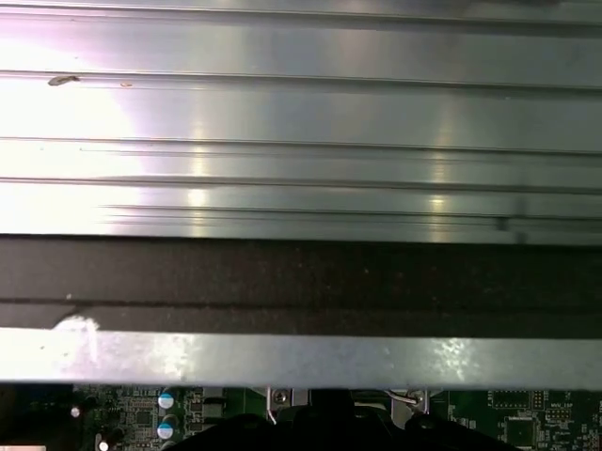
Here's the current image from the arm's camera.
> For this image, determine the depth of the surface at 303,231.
24.2 cm
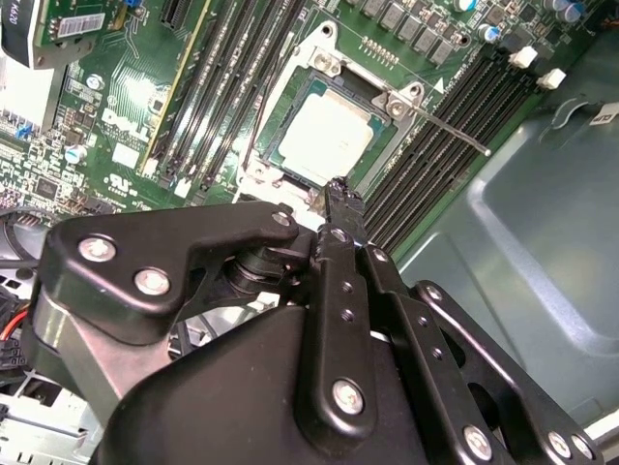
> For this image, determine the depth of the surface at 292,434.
6.1 cm
